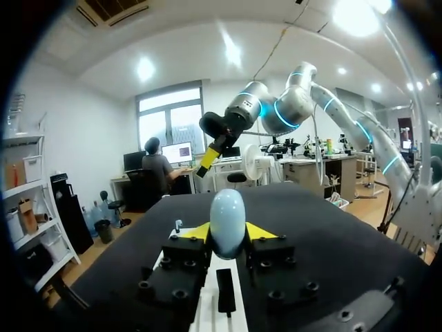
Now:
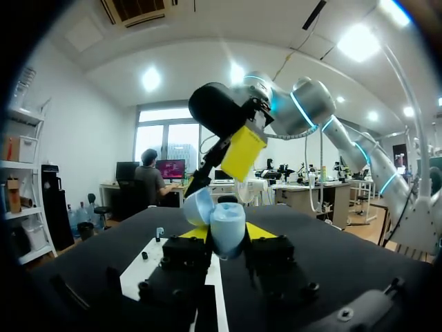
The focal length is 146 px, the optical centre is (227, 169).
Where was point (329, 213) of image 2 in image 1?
[336, 186]
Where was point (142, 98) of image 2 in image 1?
[139, 88]
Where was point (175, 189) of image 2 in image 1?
[184, 172]
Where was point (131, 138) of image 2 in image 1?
[134, 128]
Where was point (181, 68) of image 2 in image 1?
[174, 53]
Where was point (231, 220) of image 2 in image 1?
moved
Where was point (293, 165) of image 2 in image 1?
[299, 137]
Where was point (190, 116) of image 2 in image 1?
[190, 99]
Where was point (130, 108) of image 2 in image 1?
[129, 100]
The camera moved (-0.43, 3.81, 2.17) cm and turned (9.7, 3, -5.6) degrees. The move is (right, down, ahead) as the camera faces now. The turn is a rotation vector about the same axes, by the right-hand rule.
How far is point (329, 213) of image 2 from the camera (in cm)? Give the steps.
Same point in image 1: (336, 186)
Lens distortion: too large to triangulate
Depth ≈ 147.4 cm
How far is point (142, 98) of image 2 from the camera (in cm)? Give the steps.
Same point in image 1: (139, 88)
Lens distortion: too large to triangulate
Depth ≈ 234.5 cm
